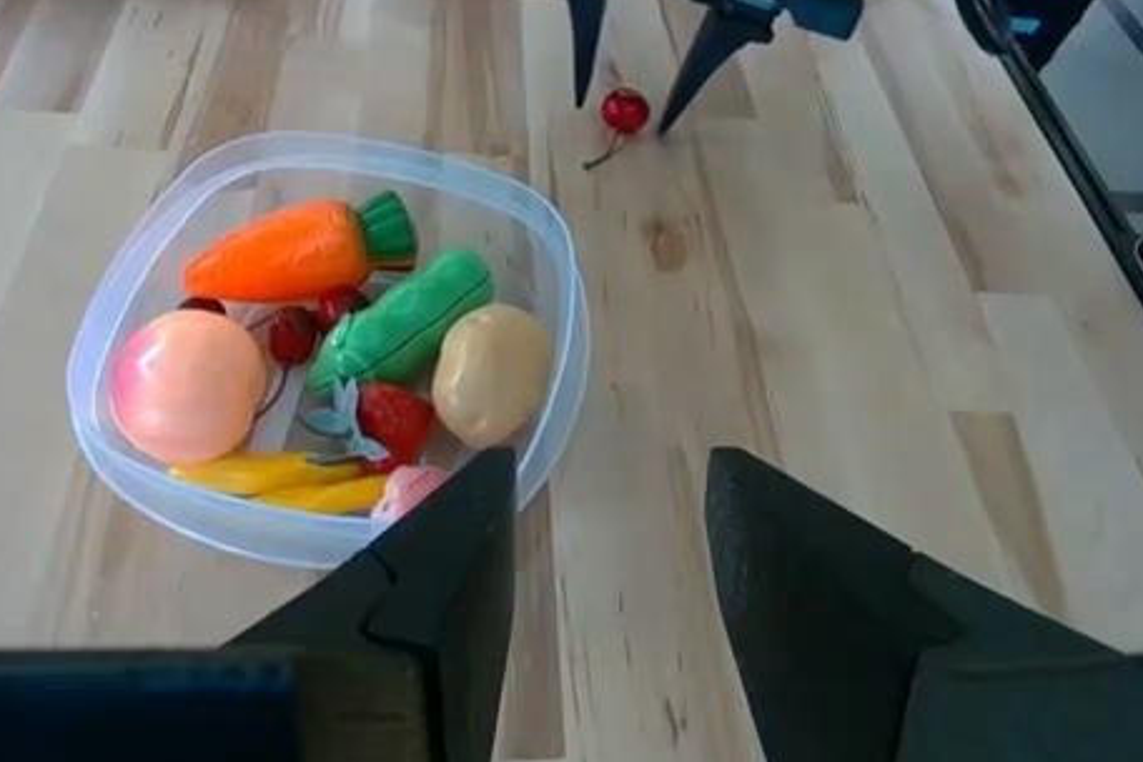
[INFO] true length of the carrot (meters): 0.091
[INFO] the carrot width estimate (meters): 0.037
